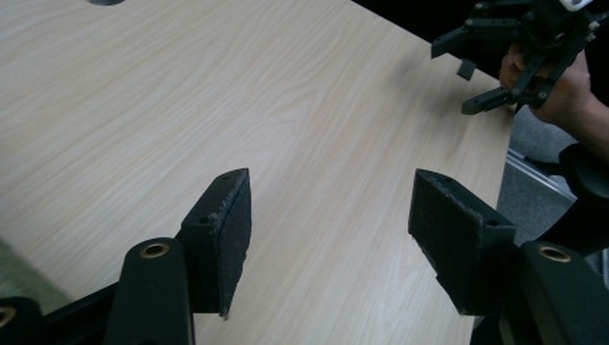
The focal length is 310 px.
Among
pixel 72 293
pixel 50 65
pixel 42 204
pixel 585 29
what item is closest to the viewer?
pixel 72 293

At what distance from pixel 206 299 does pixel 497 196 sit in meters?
0.356

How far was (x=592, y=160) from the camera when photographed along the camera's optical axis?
1.274 ft

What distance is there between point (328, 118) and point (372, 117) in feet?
0.182

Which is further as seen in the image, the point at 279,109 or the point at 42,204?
the point at 279,109

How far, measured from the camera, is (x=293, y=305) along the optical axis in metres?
0.238

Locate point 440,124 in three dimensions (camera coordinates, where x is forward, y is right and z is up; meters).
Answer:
(0.382, 0.167, 0.060)

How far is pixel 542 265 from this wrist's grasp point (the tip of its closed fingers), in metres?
0.065

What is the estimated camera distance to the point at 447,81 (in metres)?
0.430

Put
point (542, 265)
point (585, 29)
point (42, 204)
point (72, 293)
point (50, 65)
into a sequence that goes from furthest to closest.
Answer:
1. point (50, 65)
2. point (585, 29)
3. point (42, 204)
4. point (72, 293)
5. point (542, 265)

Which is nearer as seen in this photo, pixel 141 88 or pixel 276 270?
pixel 276 270

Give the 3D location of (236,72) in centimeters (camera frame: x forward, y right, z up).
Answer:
(35.4, -7.8, 11.4)

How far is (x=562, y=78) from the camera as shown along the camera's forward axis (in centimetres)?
33.3

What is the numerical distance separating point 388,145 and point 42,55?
0.364 meters

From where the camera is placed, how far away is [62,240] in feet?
0.744

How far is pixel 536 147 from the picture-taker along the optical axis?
130.4cm

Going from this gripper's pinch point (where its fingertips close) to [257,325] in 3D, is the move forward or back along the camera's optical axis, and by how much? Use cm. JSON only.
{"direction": "forward", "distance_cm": 11.2}

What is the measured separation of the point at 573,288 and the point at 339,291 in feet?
0.692

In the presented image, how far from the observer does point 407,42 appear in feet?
1.498

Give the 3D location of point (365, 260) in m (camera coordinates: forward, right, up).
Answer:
(0.269, 0.053, -0.076)

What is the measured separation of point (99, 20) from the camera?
348mm

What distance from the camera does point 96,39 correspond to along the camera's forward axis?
0.333 metres

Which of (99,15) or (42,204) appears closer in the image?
(42,204)

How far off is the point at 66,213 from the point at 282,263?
6.70 inches

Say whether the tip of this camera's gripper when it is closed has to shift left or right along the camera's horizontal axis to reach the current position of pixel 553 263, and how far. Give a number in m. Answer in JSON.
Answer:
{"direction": "right", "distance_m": 0.040}

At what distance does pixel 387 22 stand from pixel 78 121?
1.391 ft

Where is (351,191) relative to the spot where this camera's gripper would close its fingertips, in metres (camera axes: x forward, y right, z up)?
(0.189, 0.035, -0.011)
